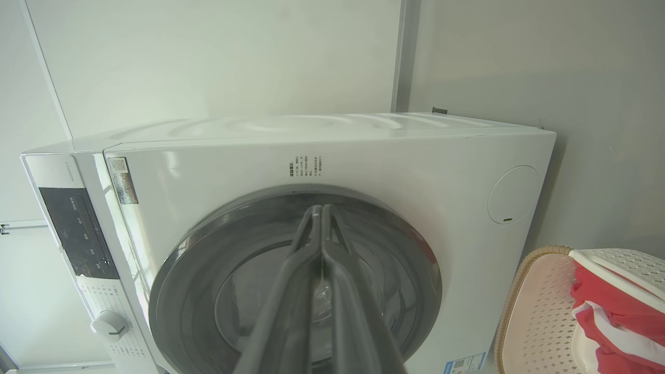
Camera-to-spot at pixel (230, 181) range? approximately 38.4 cm
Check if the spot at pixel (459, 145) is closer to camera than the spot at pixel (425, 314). yes
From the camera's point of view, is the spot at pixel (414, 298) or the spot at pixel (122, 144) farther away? the spot at pixel (414, 298)
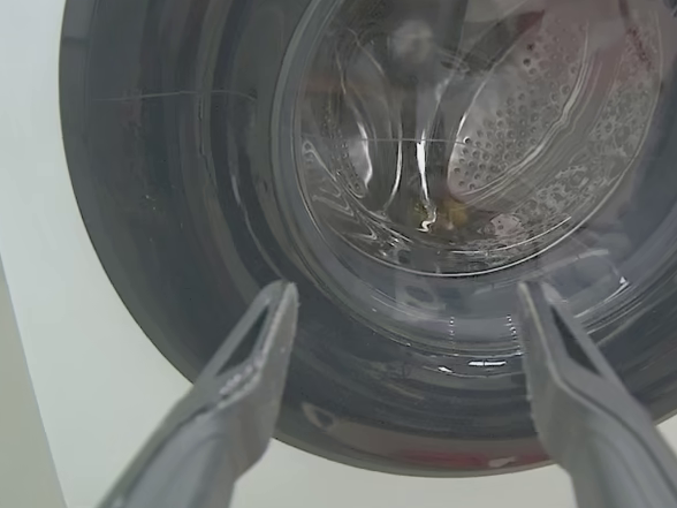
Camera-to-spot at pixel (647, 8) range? approximately 32.6 cm
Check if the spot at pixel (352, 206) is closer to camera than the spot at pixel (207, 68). no
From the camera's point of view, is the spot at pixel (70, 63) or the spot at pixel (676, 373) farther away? the spot at pixel (676, 373)
